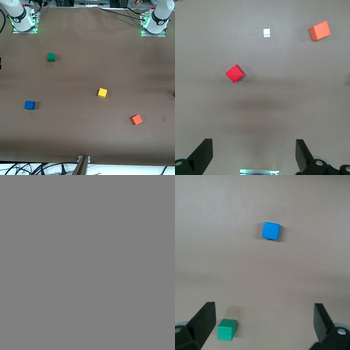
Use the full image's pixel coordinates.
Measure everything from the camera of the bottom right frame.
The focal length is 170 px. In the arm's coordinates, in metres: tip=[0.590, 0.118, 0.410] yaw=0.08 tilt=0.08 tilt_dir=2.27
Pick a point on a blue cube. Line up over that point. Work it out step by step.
Blue cube: at (271, 230)
Where the gripper would land: (279, 257)
Offset right in the picture ~ -0.023 m
Offset up in the picture ~ 0.090 m
Picture right, in the arm's axes = (cos(yaw), sin(yaw)) = (cos(0.08), sin(0.08)) = (0.997, 0.080)
Picture up, in the arm's axes = (-sin(yaw), cos(yaw)) = (-0.080, 0.997)
Move = offset right * picture right + offset up * picture up = -0.023 * (0.997, 0.080) + 0.090 * (-0.080, 0.997) = (-0.030, 0.088) m
Target = tip + move = (0.590, 0.118) + (-0.030, 0.088) = (0.560, 0.206) m
Distance to move = sqrt((-0.030)**2 + 0.088**2) = 0.093 m
Already lined up (within 0.02 m)? 0.093 >= 0.02, so no
